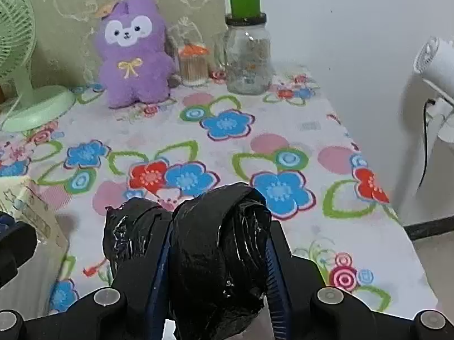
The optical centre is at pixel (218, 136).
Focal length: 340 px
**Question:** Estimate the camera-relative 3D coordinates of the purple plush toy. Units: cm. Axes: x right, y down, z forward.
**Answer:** (-14.1, -13.5, 59.0)

